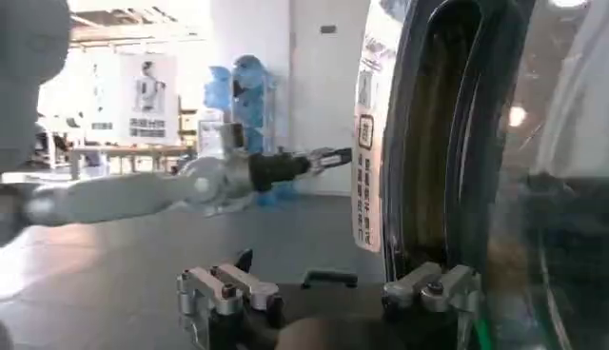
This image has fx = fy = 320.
Measured from the camera, the spot at (199, 196) is 52 centimeters away.
Seen from the camera, the spot at (159, 204) lies at a depth of 53 centimeters.
The 3D distance between the spot at (135, 189) and the spot at (74, 217) comes to 10 centimeters.
Measured from the camera, the spot at (83, 210) is 49 centimeters away.
Taking depth into account, the spot at (82, 209) and the spot at (199, 196) are 18 centimeters apart.
